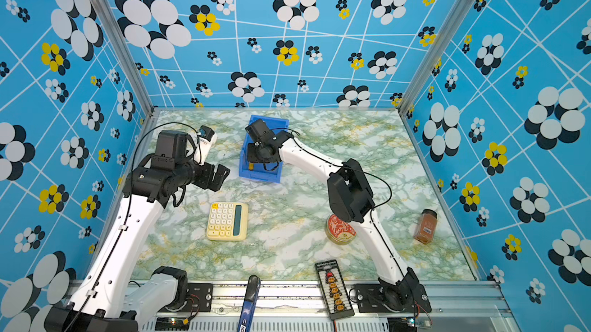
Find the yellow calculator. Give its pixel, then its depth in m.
(229, 221), 0.873 m
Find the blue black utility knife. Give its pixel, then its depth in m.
(254, 282), 0.732 m
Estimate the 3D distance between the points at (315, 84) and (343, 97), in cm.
15.4
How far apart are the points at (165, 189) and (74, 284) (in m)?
0.59
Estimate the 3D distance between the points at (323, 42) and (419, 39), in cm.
35.8
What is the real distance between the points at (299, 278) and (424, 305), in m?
0.35
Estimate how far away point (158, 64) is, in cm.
108.5
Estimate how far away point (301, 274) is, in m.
0.80
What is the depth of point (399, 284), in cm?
63.6
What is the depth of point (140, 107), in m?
1.21
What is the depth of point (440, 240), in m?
0.85
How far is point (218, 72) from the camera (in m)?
1.10
